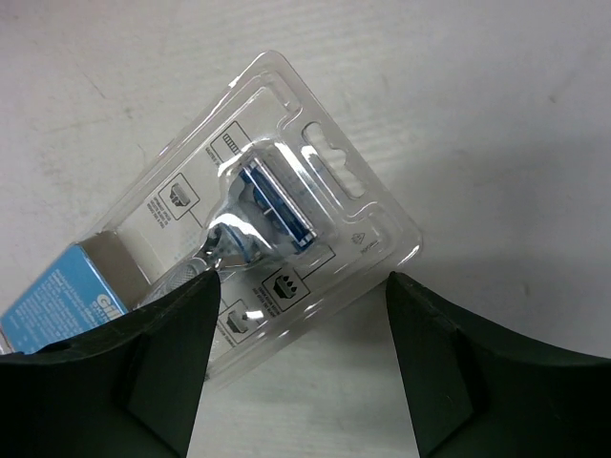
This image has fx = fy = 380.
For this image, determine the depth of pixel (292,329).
The camera is 16.4 cm from pixel (292,329).

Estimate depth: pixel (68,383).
Its depth is about 5.7 cm.

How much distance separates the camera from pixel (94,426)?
Estimated at 6.4 cm.

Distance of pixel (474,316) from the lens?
About 9.5 cm.

